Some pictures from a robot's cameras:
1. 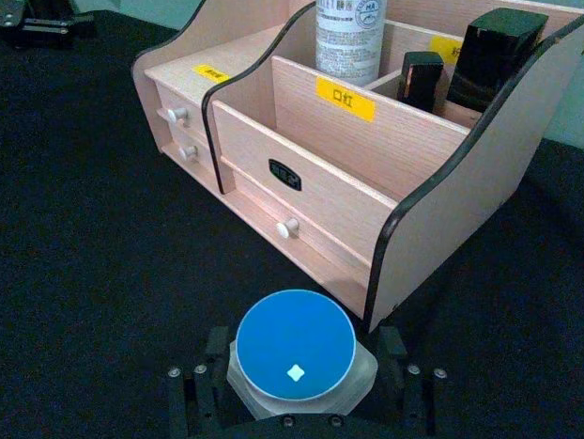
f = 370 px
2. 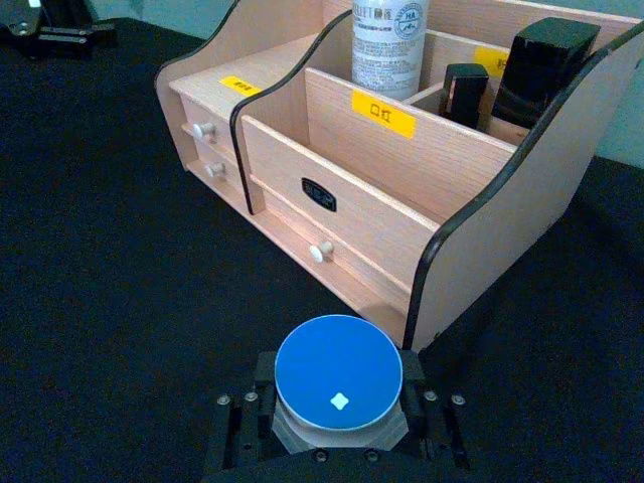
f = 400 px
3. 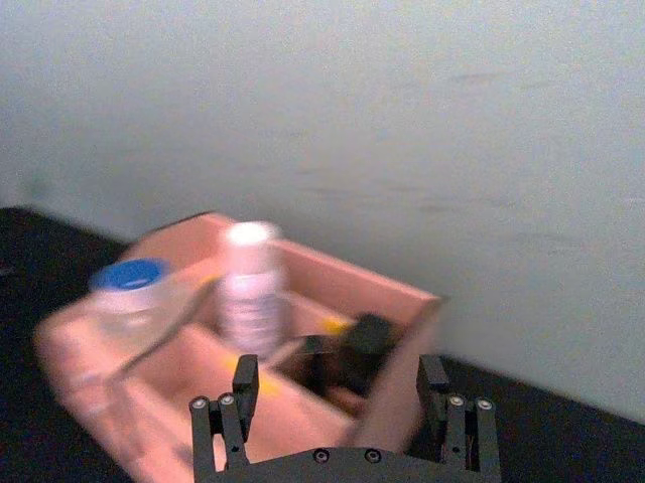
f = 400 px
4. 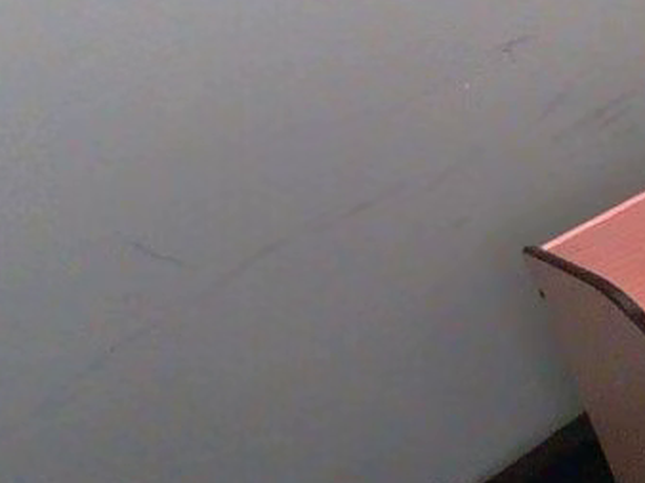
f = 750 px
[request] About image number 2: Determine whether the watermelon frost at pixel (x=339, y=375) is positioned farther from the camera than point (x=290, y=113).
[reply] nope
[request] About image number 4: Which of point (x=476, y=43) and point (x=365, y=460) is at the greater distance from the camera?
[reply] point (x=365, y=460)
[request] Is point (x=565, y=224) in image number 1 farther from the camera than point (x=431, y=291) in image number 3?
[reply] nope
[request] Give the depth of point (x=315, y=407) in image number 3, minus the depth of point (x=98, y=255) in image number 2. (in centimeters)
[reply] -5.6 cm
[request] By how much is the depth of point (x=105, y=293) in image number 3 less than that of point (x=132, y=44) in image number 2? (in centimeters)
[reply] 36.9 cm
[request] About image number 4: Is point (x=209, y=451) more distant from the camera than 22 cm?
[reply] yep
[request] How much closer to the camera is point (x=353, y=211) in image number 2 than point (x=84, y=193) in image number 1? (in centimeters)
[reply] 12.5 cm
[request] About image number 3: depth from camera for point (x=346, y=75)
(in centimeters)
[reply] 38.2 cm
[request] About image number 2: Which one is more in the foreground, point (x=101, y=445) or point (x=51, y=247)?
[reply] point (x=101, y=445)
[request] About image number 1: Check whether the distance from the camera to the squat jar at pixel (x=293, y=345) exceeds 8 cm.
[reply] yep
